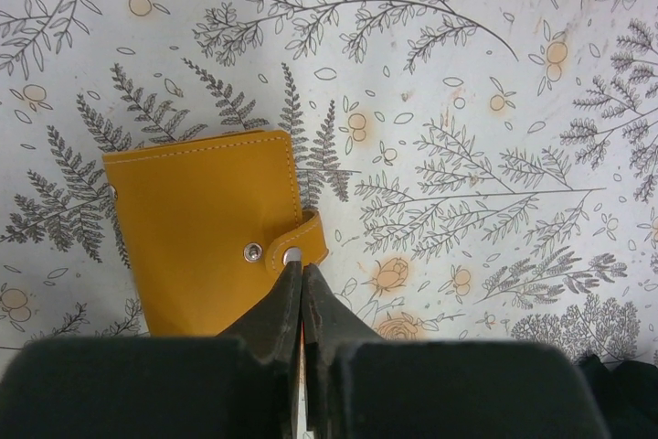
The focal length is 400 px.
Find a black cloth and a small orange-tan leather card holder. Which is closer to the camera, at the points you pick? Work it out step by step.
Black cloth: pixel (643, 404), depth ~ 24.6 cm
Small orange-tan leather card holder: pixel (207, 201), depth ~ 16.9 cm
Depths: 16.9 < 24.6
Closer to the camera: small orange-tan leather card holder
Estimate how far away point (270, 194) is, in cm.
17.6
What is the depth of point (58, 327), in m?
0.183
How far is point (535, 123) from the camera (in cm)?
21.5
